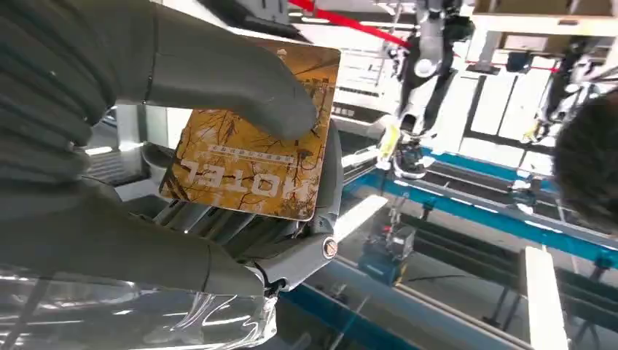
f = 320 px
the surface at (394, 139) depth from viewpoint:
186.5 centimetres.
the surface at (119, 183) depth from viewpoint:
326.3 centimetres.
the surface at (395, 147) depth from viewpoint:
191.4 centimetres.
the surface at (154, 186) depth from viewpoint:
345.6 centimetres.
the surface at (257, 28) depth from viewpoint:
109.5 centimetres.
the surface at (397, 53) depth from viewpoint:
577.7 centimetres.
